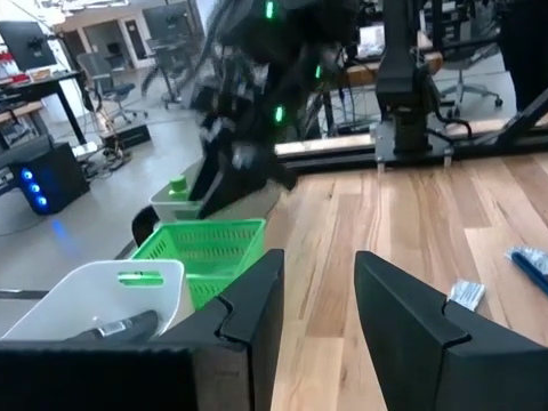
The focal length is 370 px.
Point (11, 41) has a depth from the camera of 355.5 centimeters.
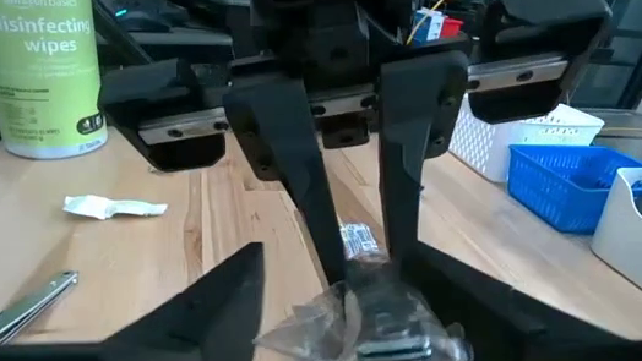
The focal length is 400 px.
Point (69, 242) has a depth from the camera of 30.3 centimeters.
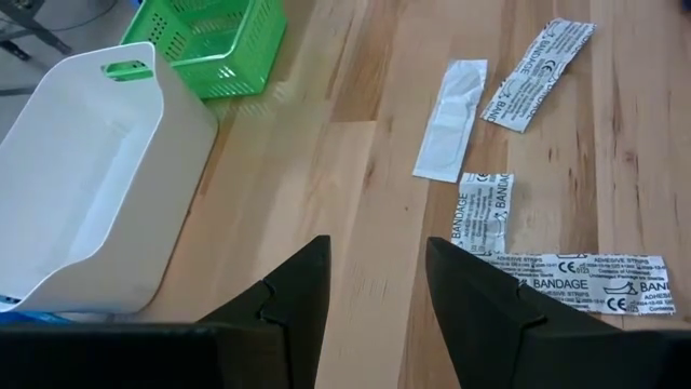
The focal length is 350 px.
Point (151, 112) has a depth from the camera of 33.3 centimeters.
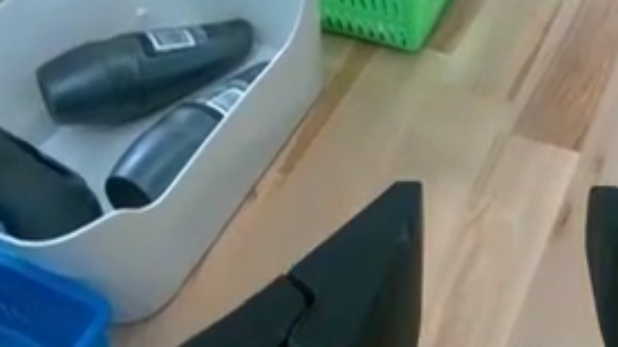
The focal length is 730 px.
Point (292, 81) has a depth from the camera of 37.6 centimeters.
